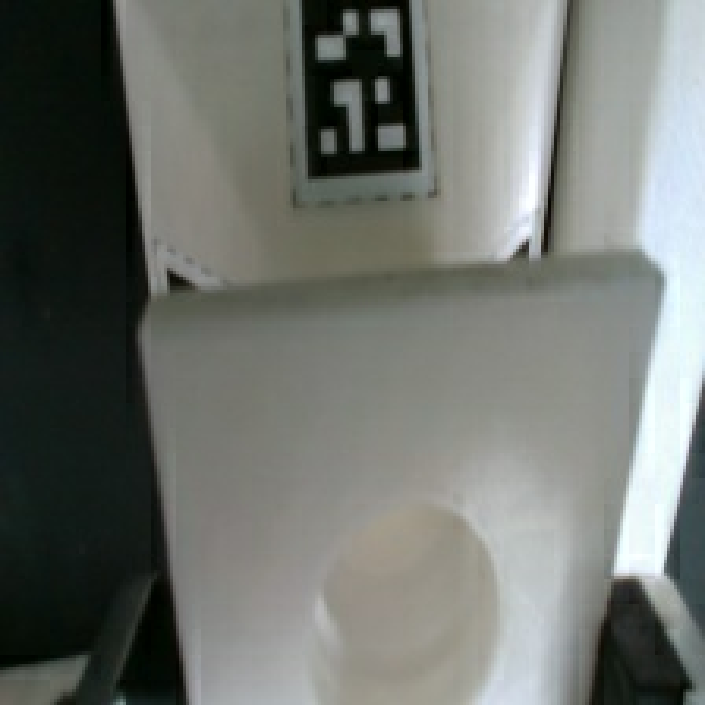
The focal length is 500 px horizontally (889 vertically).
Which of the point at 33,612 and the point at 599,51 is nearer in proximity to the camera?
the point at 599,51

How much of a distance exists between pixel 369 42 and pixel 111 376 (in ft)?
0.248

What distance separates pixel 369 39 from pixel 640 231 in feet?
0.174

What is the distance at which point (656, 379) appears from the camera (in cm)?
10.2

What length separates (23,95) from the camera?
10.0cm

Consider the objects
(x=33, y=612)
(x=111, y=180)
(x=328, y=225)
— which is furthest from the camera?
(x=33, y=612)

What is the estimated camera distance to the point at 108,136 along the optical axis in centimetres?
10.5

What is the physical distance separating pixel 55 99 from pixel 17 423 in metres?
0.047

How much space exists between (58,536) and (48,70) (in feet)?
0.220

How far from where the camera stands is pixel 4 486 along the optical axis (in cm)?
12.3

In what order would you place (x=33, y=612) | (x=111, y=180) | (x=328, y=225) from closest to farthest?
(x=328, y=225), (x=111, y=180), (x=33, y=612)

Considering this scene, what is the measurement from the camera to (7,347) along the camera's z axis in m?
0.114

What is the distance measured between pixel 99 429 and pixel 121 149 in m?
0.041

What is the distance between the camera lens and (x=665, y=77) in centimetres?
8.4

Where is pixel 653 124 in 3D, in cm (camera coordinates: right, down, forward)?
(5.1, -2.2, 8.6)

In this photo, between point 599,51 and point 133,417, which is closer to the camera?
point 599,51

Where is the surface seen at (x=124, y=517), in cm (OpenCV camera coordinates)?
(-6.1, 2.5, 13.0)

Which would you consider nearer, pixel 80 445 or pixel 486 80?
pixel 486 80

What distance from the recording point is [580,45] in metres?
0.102

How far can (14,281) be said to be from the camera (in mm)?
110

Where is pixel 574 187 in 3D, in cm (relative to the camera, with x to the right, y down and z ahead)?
(4.6, -1.9, 10.6)

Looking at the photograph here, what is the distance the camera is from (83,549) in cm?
13.1
